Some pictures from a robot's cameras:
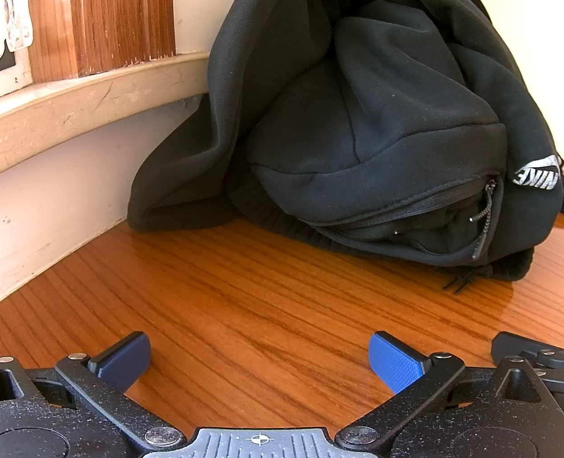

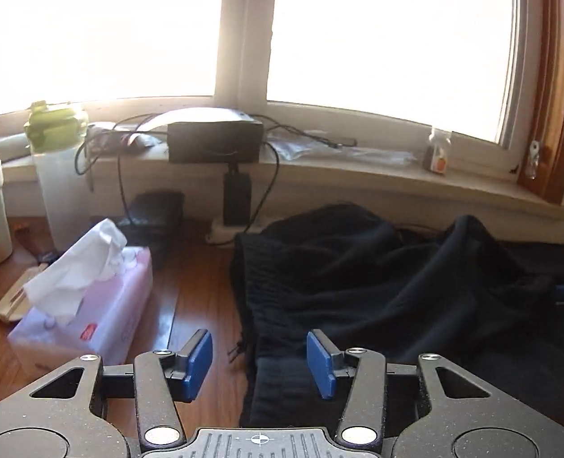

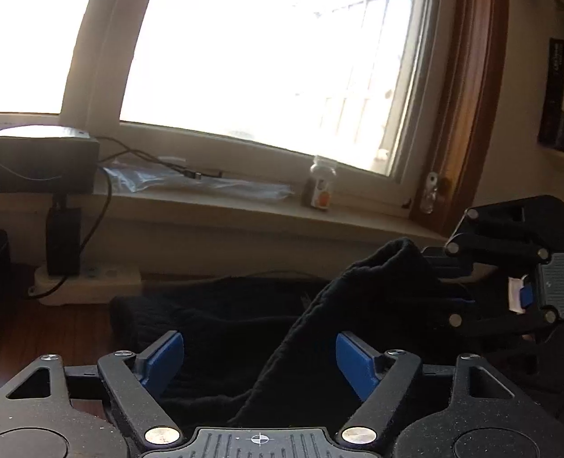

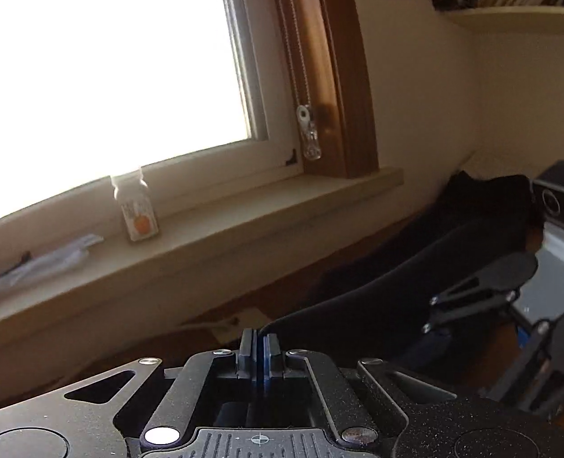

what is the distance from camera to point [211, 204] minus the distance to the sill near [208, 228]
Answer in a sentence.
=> It's 10.1 cm farther away.
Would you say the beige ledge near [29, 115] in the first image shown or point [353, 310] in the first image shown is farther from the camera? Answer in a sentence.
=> That would be point [353, 310] in the first image shown.
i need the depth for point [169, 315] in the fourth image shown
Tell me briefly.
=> Depth: 38.8 cm.
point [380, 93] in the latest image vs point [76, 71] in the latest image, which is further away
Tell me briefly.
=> Farther: point [380, 93] in the latest image
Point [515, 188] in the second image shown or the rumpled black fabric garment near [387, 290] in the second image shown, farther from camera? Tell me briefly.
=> Probably point [515, 188] in the second image shown.
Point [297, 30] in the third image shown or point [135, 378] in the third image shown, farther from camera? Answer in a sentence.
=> Point [297, 30] in the third image shown is deeper.
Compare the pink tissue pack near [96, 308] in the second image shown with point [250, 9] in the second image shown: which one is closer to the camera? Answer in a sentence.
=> The pink tissue pack near [96, 308] in the second image shown is the nearer one.
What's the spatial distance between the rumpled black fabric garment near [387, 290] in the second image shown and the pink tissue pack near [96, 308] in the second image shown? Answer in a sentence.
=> The distance is about 29.7 cm.
